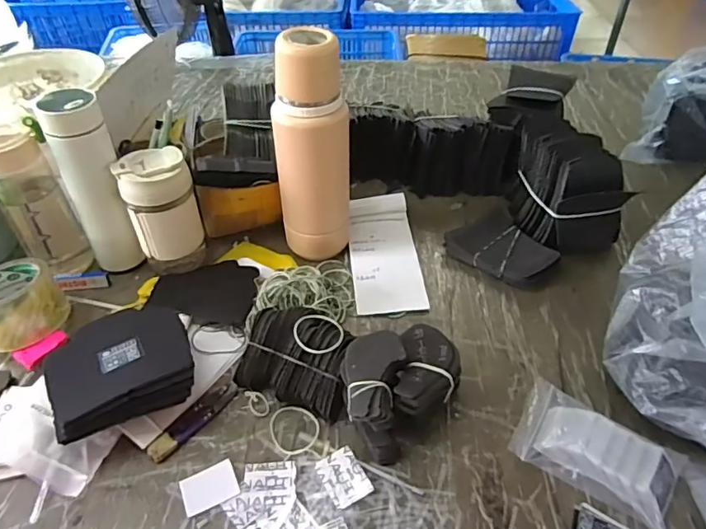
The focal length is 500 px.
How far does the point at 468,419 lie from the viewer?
0.509 metres

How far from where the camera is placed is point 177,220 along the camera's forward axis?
624 mm

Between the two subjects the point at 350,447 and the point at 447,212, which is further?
the point at 447,212

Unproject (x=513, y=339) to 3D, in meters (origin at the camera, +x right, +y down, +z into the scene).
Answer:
(0.185, 0.086, 0.584)

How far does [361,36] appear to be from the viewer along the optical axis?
1956 millimetres

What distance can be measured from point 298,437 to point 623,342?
34.5 centimetres

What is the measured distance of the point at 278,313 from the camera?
1.759ft

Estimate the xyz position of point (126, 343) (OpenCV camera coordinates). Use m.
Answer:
(-0.231, 0.080, 0.507)

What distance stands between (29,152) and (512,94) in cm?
66.4

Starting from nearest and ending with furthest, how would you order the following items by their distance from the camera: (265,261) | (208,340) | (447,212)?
(208,340)
(265,261)
(447,212)

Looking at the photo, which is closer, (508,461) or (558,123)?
(508,461)

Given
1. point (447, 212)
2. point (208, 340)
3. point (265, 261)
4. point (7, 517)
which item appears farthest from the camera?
point (447, 212)

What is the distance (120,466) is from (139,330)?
0.431 feet

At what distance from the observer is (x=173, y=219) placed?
620 mm

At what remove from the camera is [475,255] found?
672 mm

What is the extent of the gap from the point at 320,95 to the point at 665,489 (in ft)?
1.645

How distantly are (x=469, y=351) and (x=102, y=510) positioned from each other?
395 mm

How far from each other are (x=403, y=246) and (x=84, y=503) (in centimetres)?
46.8

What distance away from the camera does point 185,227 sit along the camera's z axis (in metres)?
0.637

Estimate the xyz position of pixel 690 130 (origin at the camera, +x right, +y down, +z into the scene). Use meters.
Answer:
(0.543, -0.215, 0.820)

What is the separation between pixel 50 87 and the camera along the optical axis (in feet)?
2.527

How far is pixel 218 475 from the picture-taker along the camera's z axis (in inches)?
18.23
